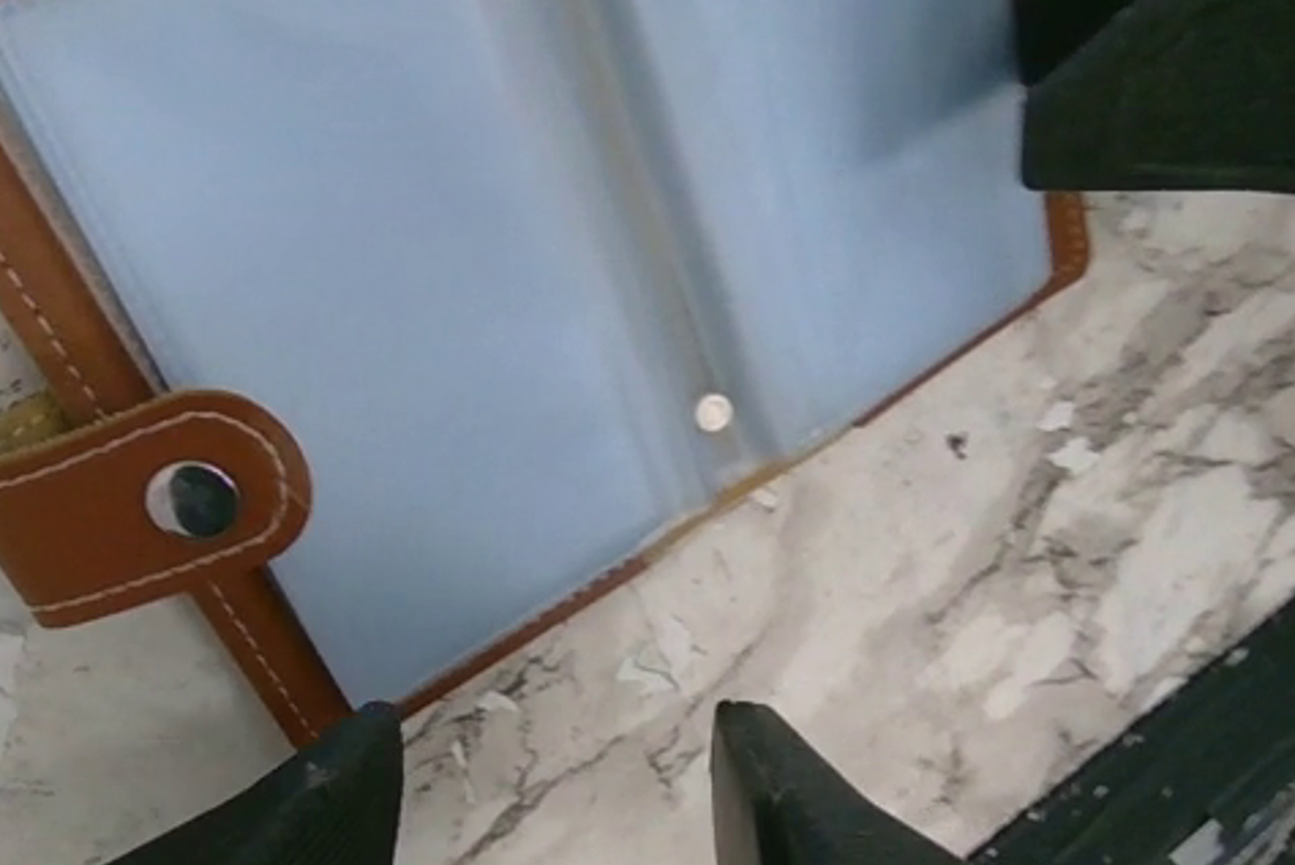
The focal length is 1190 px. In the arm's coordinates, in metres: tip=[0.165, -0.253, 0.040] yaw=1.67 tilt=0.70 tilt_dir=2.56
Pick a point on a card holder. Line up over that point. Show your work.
Card holder: at (453, 252)
Going straight down, the gripper lands at: (476, 653)
Error right in the picture ≈ 0.000 m
Error up in the picture ≈ 0.056 m
Picture right, in the arm's axes = (cos(yaw), sin(yaw)) = (cos(1.67), sin(1.67)) = (-0.099, 0.995)
Picture up, in the arm's axes = (-sin(yaw), cos(yaw)) = (-0.995, -0.099)
Move = error right × picture right + error up × picture up = 0.000 × (-0.099, 0.995) + 0.056 × (-0.995, -0.099) = (-0.056, -0.006) m
Target = tip + move = (0.165, -0.253) + (-0.056, -0.006) = (0.109, -0.259) m
Distance to move = √((-0.056)² + (-0.006)²) = 0.056 m
Already lined up (within 0.02 m)? 0.056 ≥ 0.02, so no
